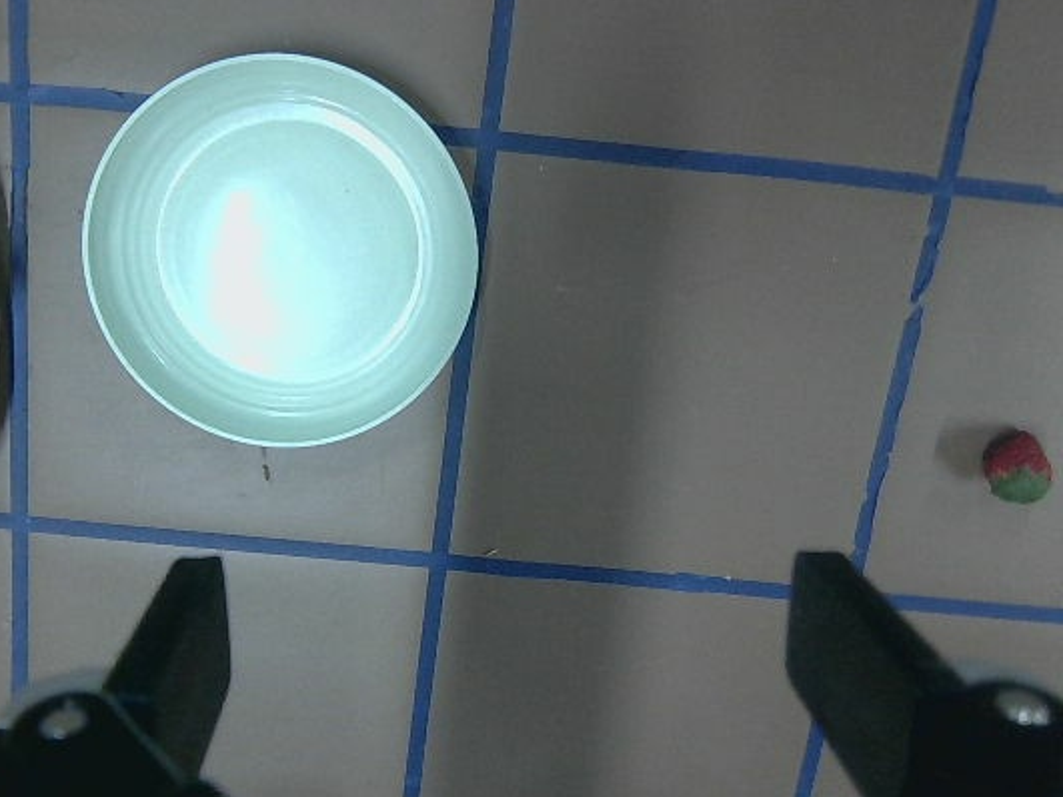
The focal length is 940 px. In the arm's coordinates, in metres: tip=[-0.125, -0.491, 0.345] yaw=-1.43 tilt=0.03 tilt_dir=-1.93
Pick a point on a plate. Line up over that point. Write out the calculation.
Plate: at (277, 243)
Spot straight below the gripper: (461, 288)
Offset right in the picture ≈ -0.094 m
Offset up in the picture ≈ 0.023 m
Picture right, in the arm's axes = (cos(yaw), sin(yaw)) = (cos(-1.43), sin(-1.43)) = (0.140, -0.990)
Picture up, in the arm's axes = (-sin(yaw), cos(yaw)) = (0.990, 0.140)
Move = offset right × picture right + offset up × picture up = -0.094 × (0.140, -0.990) + 0.023 × (0.990, 0.140) = (0.010, 0.096) m
New position = tip + move = (-0.125, -0.491) + (0.010, 0.096) = (-0.115, -0.395) m
Distance to move = √(0.010² + 0.096²) = 0.097 m
Lined up to begin with (within 0.02 m)? 0.097 ≥ 0.02, so no
